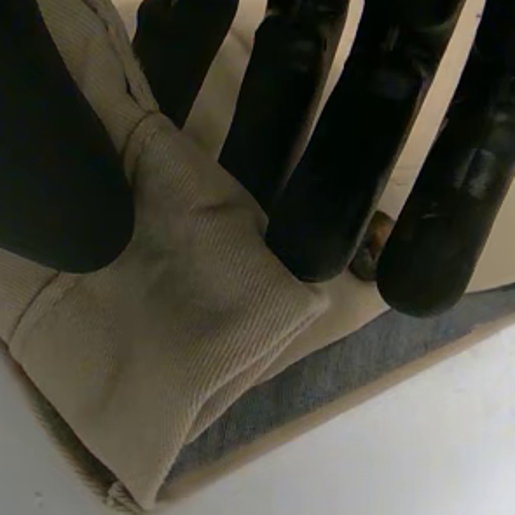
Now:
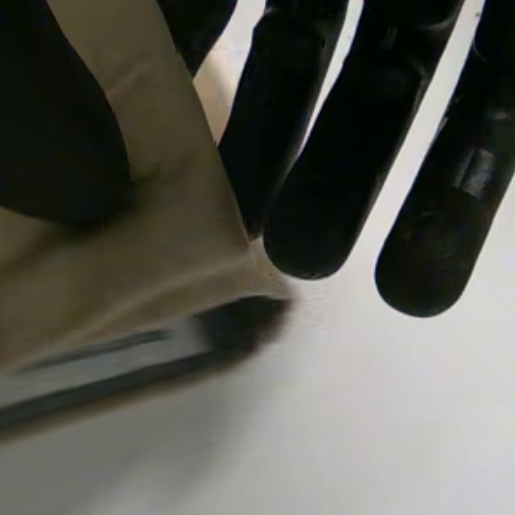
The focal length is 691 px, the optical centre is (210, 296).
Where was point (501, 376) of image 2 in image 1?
out of view
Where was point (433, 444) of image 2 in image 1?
out of view
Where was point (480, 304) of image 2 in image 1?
out of view
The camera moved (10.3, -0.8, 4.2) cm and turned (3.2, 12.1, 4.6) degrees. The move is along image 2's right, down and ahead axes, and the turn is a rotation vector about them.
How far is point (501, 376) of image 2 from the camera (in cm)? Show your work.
Same point in image 1: out of view, so can't triangulate
Depth ≈ 31.0 cm
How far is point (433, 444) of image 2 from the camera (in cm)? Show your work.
Same point in image 1: out of view, so can't triangulate
Depth ≈ 26.4 cm
